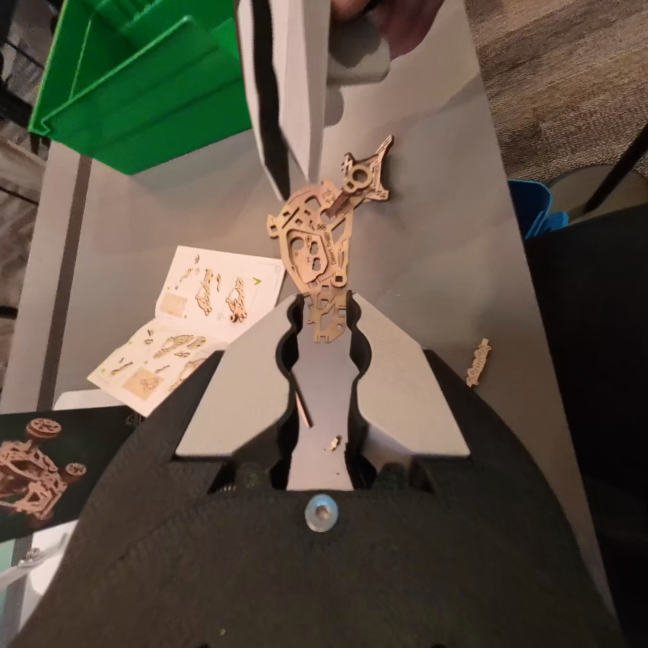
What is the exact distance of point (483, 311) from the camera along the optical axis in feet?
0.57

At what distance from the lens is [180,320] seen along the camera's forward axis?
0.29 m

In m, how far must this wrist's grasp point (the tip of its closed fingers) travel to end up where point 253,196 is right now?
0.19

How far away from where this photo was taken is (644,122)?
0.69 m

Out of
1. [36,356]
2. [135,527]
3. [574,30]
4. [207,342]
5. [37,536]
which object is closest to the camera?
[135,527]

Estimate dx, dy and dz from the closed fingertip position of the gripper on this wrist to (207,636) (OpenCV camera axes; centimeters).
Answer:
(-1.6, 5.8, -11.5)

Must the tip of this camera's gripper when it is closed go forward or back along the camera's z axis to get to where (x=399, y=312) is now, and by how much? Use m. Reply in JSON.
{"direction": "forward", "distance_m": 0.046}

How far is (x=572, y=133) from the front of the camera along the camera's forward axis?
754 mm

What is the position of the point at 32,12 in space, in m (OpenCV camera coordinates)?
(-2.099, -2.240, 1.956)

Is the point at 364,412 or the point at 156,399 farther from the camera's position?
the point at 156,399

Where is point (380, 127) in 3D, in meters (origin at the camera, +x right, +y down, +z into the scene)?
(0.048, -0.167, 0.231)

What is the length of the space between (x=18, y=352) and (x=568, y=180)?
1.27 meters

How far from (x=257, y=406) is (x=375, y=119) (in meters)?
0.26

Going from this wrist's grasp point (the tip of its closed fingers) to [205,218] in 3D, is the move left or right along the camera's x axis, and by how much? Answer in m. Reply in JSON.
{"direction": "left", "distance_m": 0.136}

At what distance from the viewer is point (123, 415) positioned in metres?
0.27

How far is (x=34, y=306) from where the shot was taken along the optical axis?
471 mm

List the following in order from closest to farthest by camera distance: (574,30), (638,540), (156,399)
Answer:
(638,540), (156,399), (574,30)

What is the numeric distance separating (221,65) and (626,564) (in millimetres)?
429

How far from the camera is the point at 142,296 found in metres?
0.34

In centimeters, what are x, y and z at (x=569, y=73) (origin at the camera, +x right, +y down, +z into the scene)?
(70.7, -72.1, 78.1)

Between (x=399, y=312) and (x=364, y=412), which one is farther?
(x=399, y=312)

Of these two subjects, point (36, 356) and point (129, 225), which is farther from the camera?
point (36, 356)

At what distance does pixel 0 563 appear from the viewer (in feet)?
1.22

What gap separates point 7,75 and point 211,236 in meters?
5.02

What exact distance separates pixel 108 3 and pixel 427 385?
60.5cm

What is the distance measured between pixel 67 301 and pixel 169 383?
33.0 centimetres

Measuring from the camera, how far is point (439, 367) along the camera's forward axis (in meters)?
0.09
